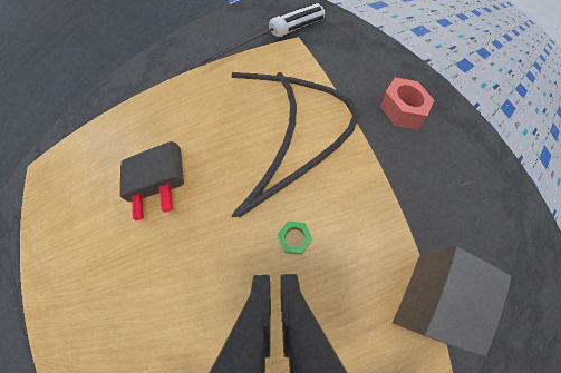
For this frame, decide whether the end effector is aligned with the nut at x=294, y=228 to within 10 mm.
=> no
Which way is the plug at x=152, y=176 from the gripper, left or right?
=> left
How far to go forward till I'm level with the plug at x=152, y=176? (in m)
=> around 0.036 m
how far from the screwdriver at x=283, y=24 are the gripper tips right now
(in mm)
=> around 203 mm
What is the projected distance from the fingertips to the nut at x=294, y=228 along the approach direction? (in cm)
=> around 2.3 cm
